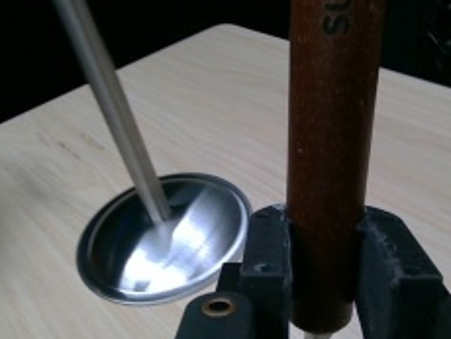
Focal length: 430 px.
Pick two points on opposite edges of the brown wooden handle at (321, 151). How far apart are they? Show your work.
Physical size ≈ 1.6 cm
Opposite edges: (288, 150), (367, 153)
Size in pixels = sqrt((367 - 288)^2 + (153 - 150)^2) = 79 px
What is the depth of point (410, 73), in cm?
128.8
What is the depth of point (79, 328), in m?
0.30
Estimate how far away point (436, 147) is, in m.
0.39
